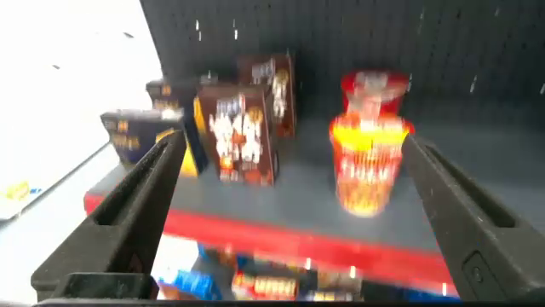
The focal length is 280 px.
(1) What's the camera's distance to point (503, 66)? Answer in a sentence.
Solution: The depth is 0.455 m.
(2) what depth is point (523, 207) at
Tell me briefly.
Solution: 0.361 m or so.
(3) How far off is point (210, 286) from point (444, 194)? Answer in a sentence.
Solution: It's about 0.667 m.
